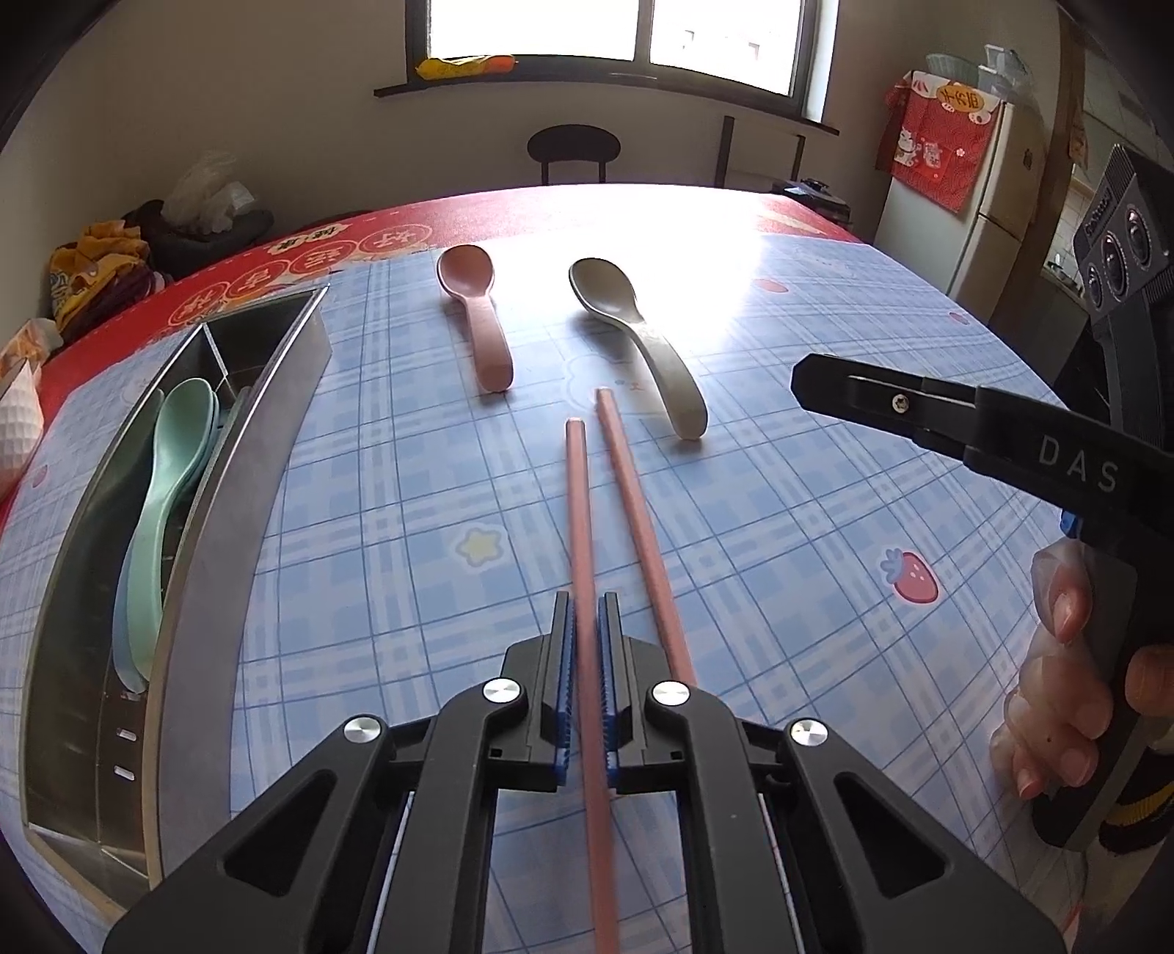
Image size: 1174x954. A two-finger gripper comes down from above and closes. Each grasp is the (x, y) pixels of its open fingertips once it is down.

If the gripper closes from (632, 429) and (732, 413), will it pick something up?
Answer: No

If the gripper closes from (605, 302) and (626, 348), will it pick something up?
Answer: No

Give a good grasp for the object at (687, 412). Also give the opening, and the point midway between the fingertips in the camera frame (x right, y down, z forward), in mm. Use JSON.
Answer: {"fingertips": [[574, 341], [669, 310]], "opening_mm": 69, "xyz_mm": [23, -89, 234]}

